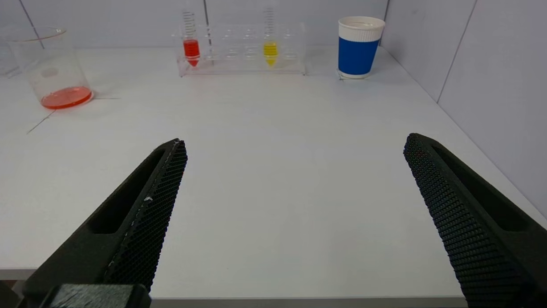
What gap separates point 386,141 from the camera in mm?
368

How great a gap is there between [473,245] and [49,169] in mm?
398

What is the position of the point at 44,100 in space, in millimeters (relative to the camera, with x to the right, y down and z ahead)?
(-344, -81, 432)

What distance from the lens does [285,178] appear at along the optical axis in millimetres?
314

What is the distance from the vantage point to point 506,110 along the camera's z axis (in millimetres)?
313

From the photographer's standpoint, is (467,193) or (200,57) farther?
(200,57)

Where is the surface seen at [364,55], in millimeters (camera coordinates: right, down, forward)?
(152, -165, 488)

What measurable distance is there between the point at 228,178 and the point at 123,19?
21.50 inches

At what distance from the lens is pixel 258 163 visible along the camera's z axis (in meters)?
0.335

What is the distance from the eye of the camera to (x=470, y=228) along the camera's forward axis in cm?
8.2

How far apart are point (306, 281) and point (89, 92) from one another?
45.5 cm

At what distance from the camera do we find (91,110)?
0.437m

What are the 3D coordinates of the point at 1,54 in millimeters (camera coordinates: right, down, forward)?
(-543, -198, 576)

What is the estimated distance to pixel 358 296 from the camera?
210 millimetres

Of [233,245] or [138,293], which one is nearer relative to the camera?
[138,293]

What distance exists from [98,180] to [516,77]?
0.457 metres

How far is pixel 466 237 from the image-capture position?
0.084m

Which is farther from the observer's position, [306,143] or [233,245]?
[306,143]

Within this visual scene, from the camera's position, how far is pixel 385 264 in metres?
0.232

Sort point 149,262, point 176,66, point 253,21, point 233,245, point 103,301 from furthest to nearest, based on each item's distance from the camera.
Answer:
point 253,21, point 176,66, point 233,245, point 149,262, point 103,301

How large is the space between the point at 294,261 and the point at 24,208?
26.8 centimetres

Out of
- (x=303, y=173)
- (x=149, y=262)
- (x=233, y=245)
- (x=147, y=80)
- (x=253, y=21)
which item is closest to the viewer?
(x=149, y=262)

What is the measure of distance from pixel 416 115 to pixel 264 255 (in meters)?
0.312
